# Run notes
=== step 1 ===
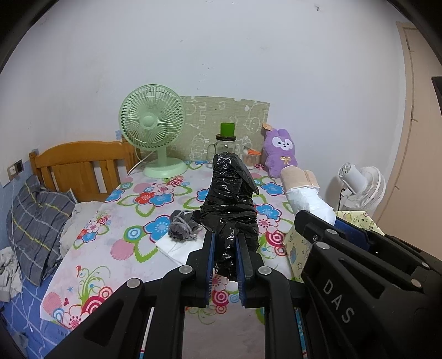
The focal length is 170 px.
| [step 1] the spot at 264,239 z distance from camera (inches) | 14.0 |
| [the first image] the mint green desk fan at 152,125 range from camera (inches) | 17.2 |
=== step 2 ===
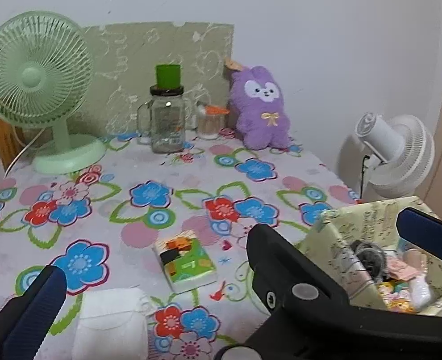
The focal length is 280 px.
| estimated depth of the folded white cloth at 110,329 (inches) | 8.8 |
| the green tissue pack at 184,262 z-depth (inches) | 11.7 |
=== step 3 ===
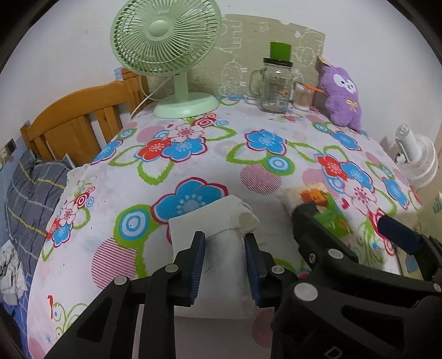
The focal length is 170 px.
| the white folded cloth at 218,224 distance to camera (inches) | 4.7 |
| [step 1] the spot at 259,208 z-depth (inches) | 17.9 |
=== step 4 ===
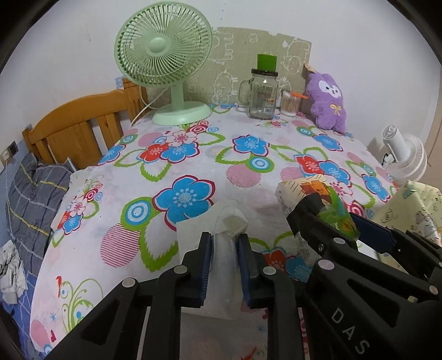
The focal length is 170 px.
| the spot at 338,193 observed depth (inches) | 9.1 |
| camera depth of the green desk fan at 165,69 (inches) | 10.7 |
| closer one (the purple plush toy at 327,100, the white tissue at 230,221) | white tissue |
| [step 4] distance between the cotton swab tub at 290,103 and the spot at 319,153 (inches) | 9.2 |
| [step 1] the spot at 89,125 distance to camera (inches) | 23.4 |
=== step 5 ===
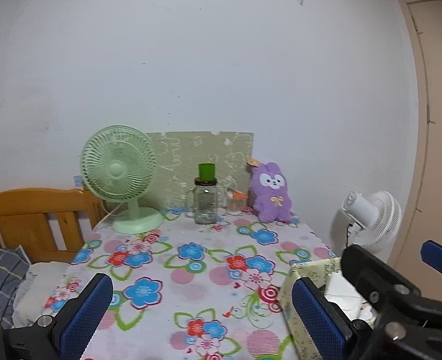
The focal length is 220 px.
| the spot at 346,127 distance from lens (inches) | 32.8 |
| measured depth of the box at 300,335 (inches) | 9.6 |
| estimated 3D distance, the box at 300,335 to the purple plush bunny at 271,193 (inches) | 19.9 |
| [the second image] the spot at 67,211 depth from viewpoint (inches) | 15.3 |
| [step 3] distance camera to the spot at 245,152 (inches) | 10.0 |
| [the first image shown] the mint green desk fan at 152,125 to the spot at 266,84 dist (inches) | 19.1 |
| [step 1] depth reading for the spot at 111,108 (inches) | 22.8 |
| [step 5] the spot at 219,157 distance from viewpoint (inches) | 30.9 |
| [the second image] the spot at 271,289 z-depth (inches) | 2.9 |
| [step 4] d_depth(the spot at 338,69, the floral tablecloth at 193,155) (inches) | 3.5 |
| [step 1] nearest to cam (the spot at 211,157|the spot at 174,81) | spot at 174,81 |
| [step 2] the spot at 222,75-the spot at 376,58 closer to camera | spot at 222,75 |
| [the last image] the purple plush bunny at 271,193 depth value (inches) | 28.1 |
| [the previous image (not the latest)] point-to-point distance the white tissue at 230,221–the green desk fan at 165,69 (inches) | 13.4 |
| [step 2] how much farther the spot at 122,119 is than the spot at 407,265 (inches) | 14.9 |
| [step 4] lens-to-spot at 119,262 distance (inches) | 6.1 |
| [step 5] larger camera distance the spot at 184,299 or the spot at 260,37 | spot at 260,37 |
